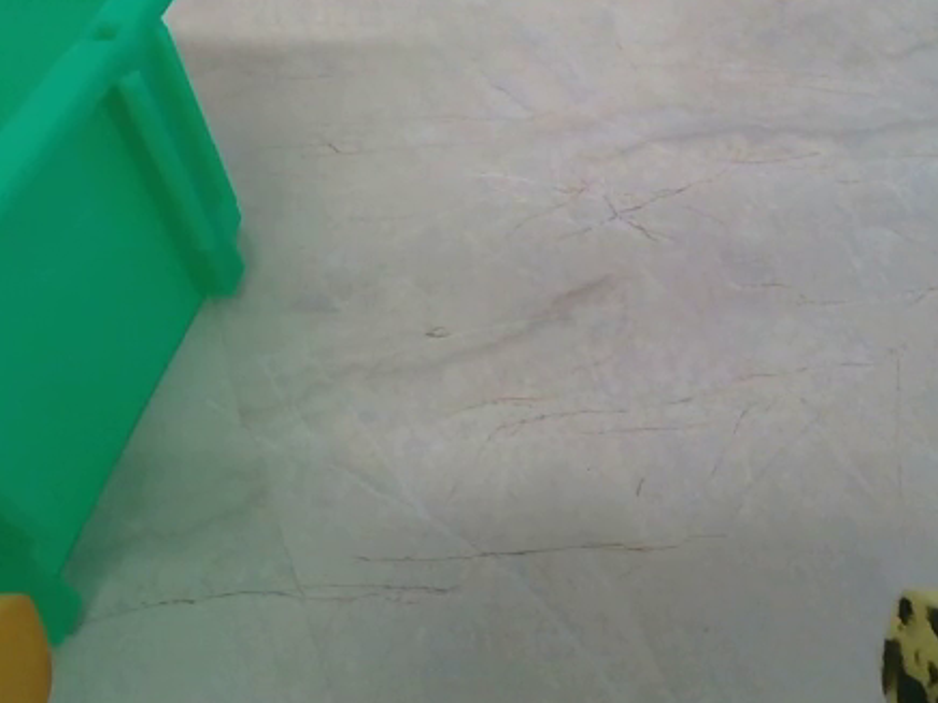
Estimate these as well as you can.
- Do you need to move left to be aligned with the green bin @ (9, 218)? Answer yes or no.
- yes
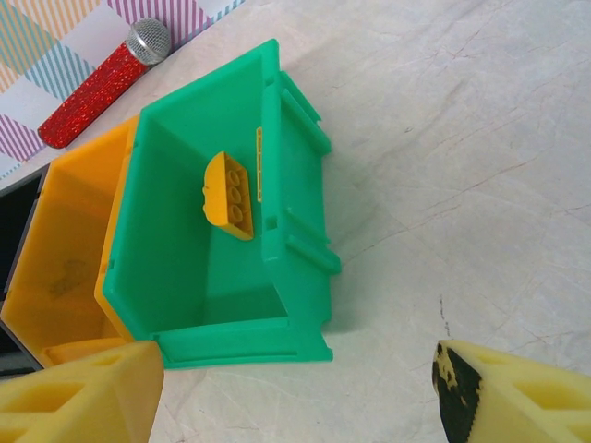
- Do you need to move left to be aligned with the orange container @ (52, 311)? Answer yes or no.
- yes
